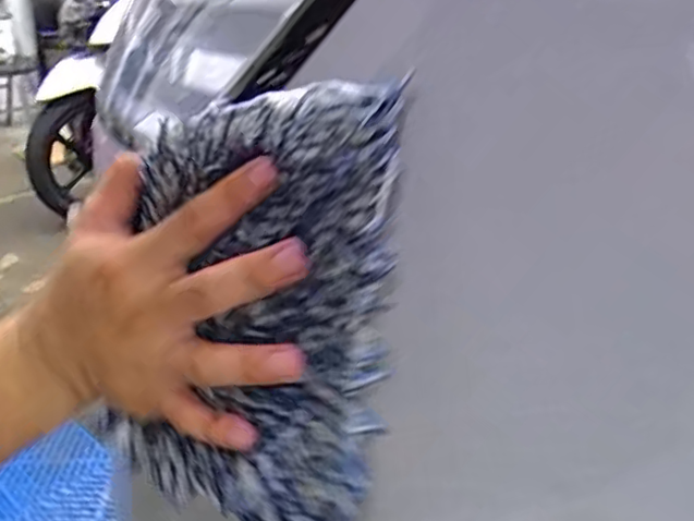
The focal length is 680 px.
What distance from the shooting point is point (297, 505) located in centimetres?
25.6

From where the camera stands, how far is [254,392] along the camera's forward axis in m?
0.29

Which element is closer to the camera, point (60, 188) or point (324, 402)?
point (324, 402)

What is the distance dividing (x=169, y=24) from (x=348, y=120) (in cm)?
25.6

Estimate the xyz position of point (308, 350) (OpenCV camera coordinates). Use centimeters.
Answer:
(-1.5, 3.5, 26.7)

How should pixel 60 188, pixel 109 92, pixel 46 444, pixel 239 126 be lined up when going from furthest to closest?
1. pixel 60 188
2. pixel 46 444
3. pixel 109 92
4. pixel 239 126

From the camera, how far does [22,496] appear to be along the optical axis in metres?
1.21

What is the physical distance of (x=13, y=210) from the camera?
2.26 m

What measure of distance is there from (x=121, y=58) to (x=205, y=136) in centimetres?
22.6

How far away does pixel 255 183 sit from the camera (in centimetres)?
29.5

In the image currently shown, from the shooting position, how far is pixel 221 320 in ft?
1.00

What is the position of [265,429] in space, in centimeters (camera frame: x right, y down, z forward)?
(-3.5, 7.1, 28.3)

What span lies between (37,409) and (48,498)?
1.02 m

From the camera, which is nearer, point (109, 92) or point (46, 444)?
point (109, 92)

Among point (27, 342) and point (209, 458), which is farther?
point (27, 342)

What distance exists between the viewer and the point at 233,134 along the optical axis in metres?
0.30

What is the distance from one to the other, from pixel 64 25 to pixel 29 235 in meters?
0.68

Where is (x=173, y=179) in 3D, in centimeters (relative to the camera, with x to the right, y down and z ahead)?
(-8.1, -3.8, 31.5)

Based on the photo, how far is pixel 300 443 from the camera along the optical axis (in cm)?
26.0

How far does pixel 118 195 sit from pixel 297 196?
124 mm

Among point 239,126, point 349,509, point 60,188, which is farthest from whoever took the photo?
point 60,188

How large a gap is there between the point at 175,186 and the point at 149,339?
73 millimetres

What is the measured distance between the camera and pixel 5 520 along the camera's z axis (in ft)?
3.81
